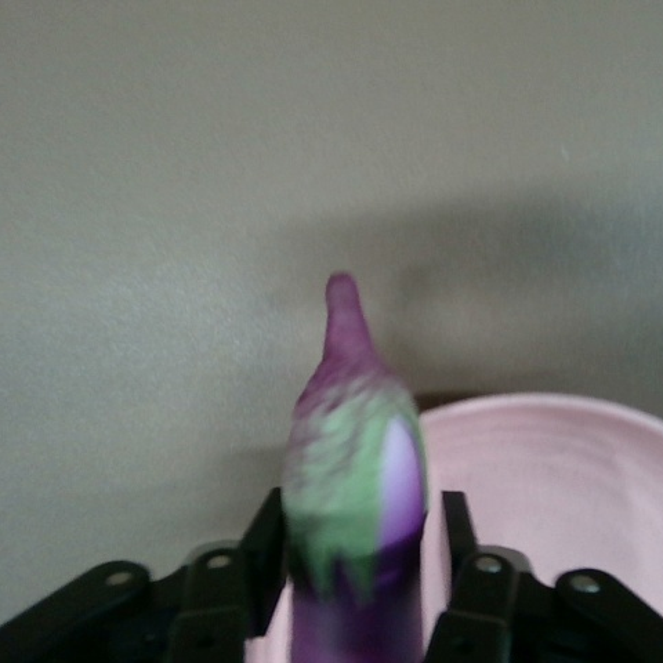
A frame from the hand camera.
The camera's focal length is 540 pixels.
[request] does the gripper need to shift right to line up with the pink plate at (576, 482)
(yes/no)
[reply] Yes.
